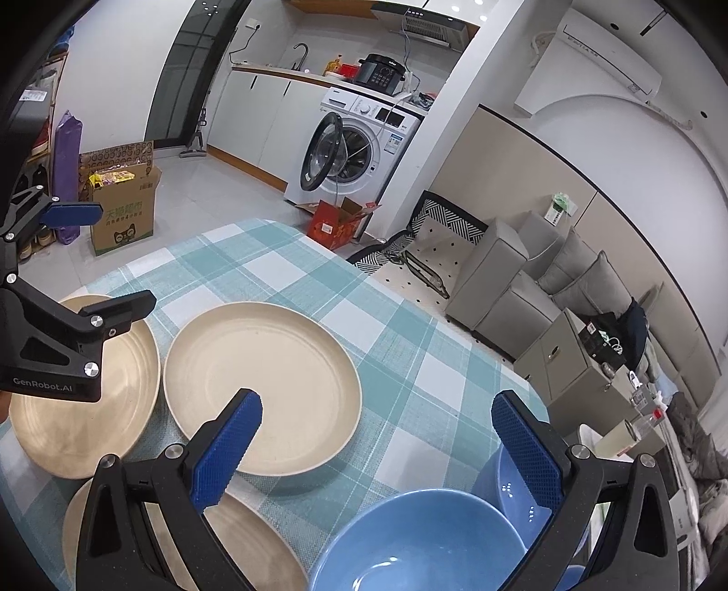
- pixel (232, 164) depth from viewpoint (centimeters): 187.0
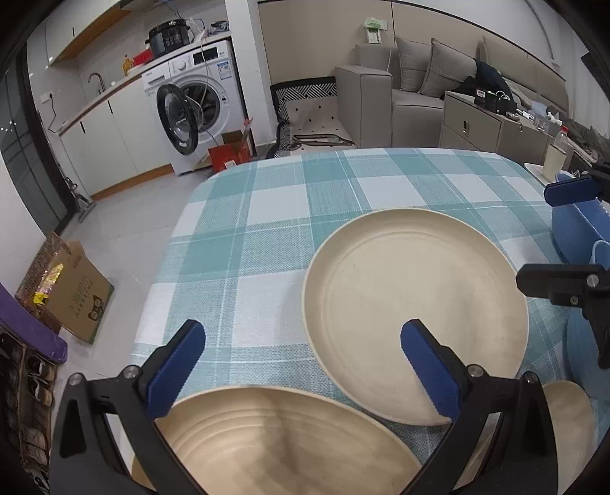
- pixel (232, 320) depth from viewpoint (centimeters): 19.0
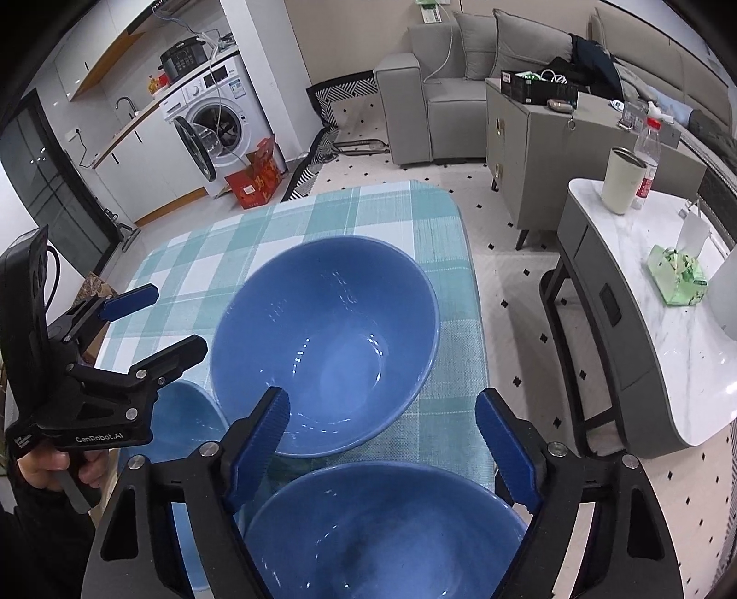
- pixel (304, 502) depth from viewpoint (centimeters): 13.5
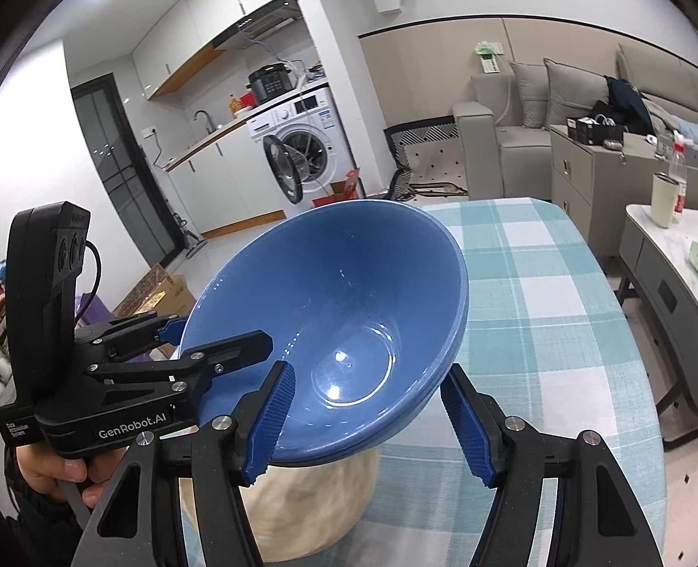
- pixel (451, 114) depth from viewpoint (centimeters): 167.1
